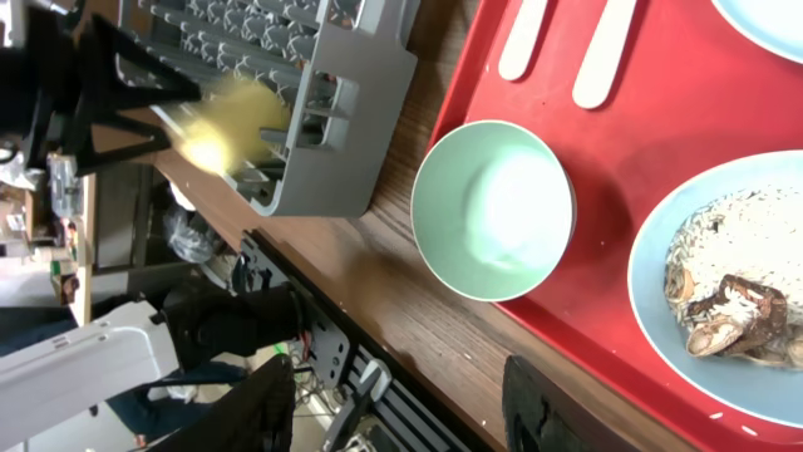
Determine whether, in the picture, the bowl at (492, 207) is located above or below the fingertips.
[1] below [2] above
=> 2
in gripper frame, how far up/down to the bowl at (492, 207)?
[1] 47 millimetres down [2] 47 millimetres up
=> 1
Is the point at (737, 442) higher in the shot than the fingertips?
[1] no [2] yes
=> 1
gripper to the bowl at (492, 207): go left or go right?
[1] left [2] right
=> 2
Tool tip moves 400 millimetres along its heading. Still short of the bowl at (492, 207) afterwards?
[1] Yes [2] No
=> 2
